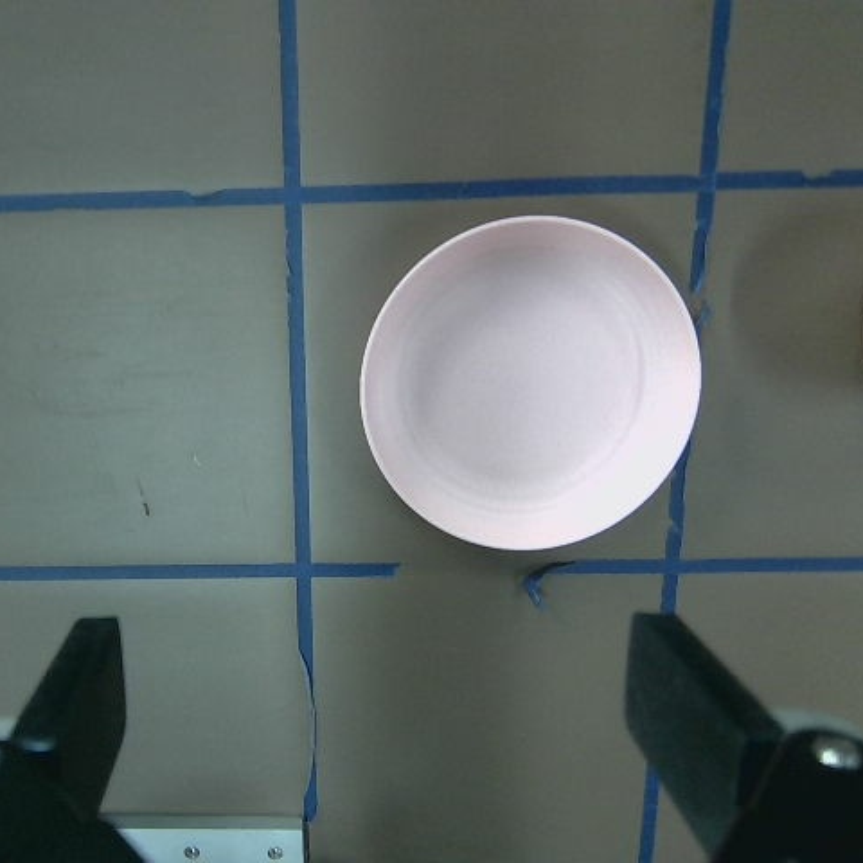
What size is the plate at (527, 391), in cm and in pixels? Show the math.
Real span ≈ 19.5 cm
Edge pixels: (376, 460), (684, 305)
Apparent span = √((684 − 376)² + (460 − 305)²) = 345 px
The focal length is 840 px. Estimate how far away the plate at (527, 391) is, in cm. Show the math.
Depth = focal length × real span ÷ apparent span = 840 × 19.5 ÷ 345 = 47.5 cm
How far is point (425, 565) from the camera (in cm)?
54.7
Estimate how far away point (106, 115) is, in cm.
48.6
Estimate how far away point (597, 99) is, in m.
0.47
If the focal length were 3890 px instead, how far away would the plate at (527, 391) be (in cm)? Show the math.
Depth = focal length × real span ÷ apparent span = 3890 × 19.5 ÷ 345 = 219.9 cm
